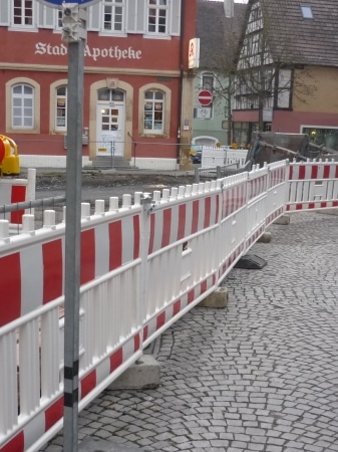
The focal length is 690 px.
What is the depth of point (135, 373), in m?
4.738
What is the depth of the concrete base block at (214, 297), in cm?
699.2
